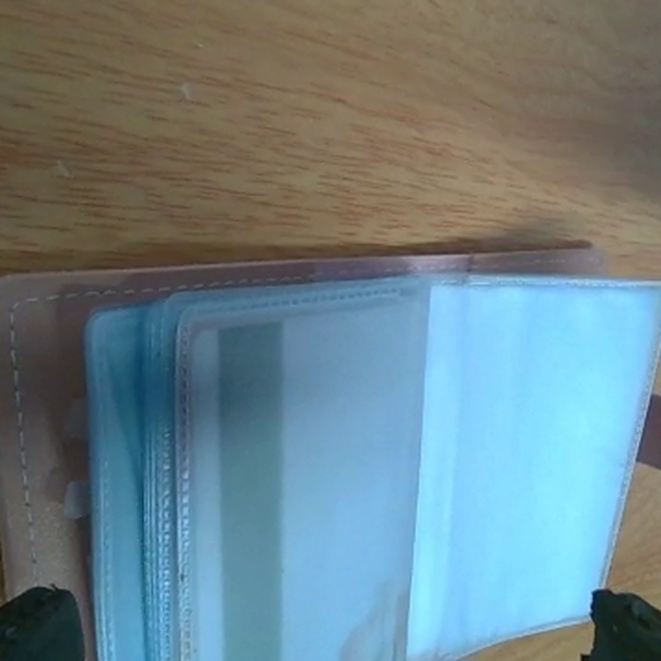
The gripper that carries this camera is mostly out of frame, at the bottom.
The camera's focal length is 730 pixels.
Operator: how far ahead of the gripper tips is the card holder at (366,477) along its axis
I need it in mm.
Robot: ~49 mm
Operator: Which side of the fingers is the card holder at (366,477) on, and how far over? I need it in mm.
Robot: right: 6 mm
